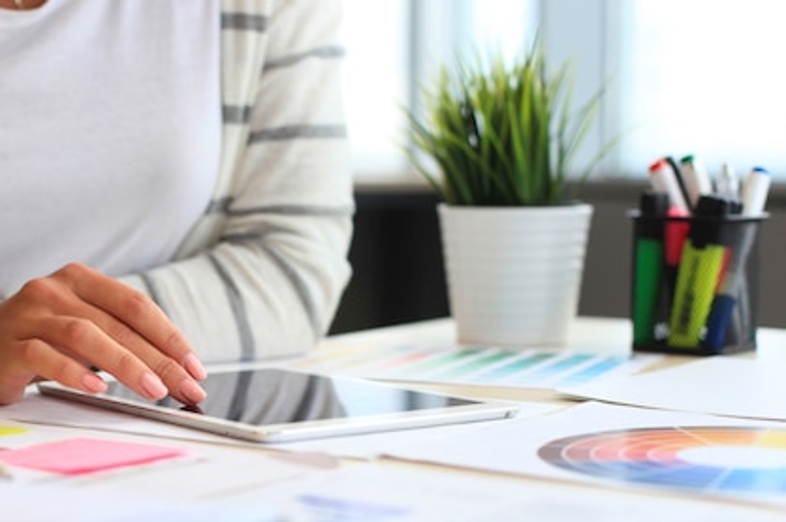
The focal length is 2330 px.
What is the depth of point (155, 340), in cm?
125.6
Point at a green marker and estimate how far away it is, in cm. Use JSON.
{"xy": [647, 267], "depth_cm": 152.0}
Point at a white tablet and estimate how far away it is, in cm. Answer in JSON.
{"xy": [294, 406], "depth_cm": 121.3}
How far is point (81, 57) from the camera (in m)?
1.596
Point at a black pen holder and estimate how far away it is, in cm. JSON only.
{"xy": [694, 284], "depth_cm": 149.1}
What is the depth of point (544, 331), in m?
1.581
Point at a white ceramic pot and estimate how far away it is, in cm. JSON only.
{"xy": [514, 271], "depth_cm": 157.5}
